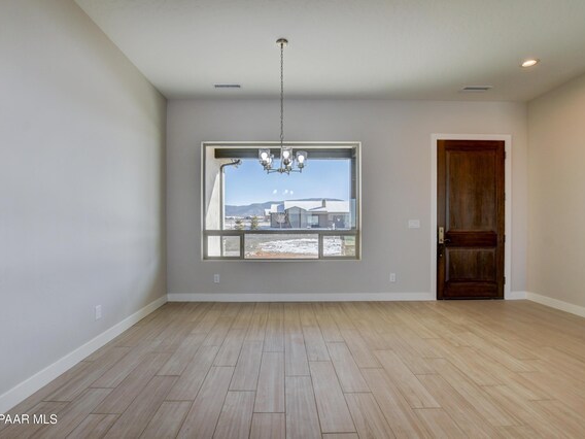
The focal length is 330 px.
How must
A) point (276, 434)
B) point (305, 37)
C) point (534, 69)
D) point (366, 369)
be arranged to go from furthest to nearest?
point (534, 69), point (305, 37), point (366, 369), point (276, 434)

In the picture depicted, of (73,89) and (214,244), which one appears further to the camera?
(214,244)

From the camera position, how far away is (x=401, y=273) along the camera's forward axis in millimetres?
4948

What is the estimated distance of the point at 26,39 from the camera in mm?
2206

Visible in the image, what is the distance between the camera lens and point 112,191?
3.33 meters

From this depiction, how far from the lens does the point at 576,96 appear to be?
4236 millimetres

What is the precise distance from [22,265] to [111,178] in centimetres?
137

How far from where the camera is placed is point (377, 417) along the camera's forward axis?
6.59 ft

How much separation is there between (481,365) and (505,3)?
3021 mm

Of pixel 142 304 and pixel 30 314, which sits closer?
pixel 30 314

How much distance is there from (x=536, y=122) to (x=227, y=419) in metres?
5.64

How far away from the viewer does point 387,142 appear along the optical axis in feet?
16.3

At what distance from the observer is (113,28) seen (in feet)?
10.0

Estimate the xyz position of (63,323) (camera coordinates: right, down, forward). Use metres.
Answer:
(-1.83, 0.82, 2.56)

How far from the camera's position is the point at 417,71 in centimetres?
399

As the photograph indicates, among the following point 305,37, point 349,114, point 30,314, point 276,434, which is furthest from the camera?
point 349,114

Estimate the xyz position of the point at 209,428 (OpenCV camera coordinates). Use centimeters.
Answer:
(-49, 122, 189)

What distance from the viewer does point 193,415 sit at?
202cm

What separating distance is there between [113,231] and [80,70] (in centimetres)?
152

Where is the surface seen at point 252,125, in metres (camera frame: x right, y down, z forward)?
(-0.60, -1.42, 4.89)

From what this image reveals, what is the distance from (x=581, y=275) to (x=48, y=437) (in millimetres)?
5564

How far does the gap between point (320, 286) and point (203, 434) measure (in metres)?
3.21

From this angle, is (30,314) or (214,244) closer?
(30,314)
